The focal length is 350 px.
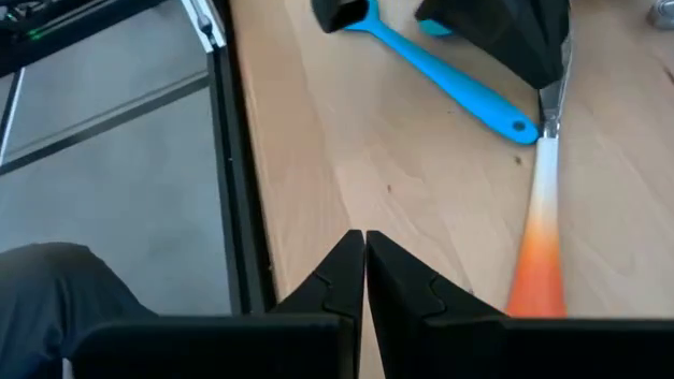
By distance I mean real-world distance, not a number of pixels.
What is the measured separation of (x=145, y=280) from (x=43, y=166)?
912mm

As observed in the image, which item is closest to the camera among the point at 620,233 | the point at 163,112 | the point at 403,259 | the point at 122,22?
the point at 403,259

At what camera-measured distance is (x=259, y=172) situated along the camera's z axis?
0.750 ft

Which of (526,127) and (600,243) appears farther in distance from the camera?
(526,127)

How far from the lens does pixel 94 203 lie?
1.403 meters

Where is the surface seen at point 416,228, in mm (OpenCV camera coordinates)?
(42, 20, 184)

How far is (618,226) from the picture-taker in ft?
0.520

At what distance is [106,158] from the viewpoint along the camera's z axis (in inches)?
58.83

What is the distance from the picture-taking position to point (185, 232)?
1.224 meters

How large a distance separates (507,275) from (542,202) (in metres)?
0.041

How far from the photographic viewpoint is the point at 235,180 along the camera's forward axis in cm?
22.7

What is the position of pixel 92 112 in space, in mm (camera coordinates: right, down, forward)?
(-1180, -374, 1658)

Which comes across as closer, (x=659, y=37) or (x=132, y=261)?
(x=659, y=37)

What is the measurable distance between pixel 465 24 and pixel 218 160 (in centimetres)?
17.5

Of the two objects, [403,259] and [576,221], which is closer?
[403,259]

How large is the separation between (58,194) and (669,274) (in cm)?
189.2

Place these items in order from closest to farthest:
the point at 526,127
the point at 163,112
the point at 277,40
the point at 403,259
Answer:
the point at 403,259 → the point at 526,127 → the point at 277,40 → the point at 163,112

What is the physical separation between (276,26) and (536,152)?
21.6 cm

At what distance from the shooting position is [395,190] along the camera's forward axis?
196mm

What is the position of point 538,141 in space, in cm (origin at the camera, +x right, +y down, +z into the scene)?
(10.6, -2.5, 18.3)

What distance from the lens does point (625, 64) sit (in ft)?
0.620

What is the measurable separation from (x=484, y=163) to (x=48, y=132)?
7.019 feet

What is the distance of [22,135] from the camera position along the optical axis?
1.738 m
